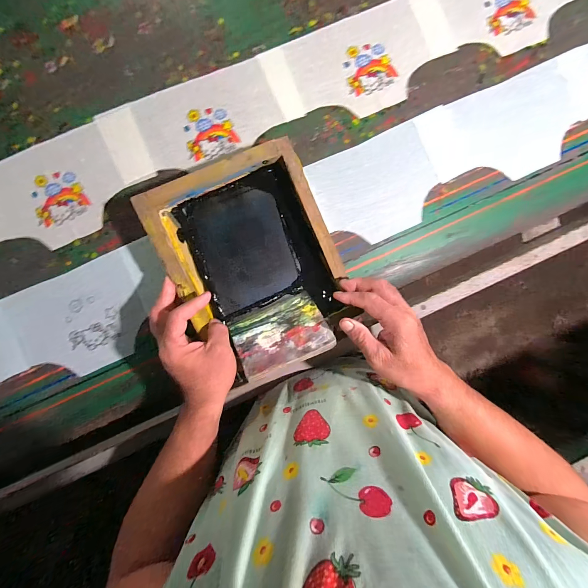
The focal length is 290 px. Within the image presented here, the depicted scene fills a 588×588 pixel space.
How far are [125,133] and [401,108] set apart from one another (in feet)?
1.420

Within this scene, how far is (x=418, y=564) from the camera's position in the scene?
0.215m

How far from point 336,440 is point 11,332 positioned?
501 mm

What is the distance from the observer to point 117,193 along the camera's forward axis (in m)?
0.451

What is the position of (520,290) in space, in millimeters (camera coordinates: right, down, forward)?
(1173, -16, 1523)

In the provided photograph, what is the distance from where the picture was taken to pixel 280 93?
18.07 inches

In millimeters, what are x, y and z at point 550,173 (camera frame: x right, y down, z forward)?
(416, -195, 477)

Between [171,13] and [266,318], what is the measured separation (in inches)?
19.57

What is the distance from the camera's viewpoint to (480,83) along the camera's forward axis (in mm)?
470

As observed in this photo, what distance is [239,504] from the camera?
27.9cm

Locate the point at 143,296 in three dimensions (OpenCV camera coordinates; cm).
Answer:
(-23.4, 0.4, 45.7)

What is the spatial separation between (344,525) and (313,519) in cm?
2.7

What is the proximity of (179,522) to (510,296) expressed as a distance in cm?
177.1

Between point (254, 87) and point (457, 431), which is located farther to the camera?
point (254, 87)

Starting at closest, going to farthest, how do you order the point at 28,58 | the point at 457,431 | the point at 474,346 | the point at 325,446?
the point at 325,446 → the point at 457,431 → the point at 28,58 → the point at 474,346

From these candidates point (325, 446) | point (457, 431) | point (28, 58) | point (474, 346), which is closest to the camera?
point (325, 446)

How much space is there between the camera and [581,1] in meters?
0.484

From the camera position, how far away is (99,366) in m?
0.444

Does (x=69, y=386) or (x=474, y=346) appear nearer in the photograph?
(x=69, y=386)

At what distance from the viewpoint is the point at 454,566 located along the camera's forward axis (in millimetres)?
210

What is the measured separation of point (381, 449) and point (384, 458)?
0.011 metres

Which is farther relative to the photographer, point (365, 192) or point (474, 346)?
point (474, 346)

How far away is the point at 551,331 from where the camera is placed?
4.714 feet
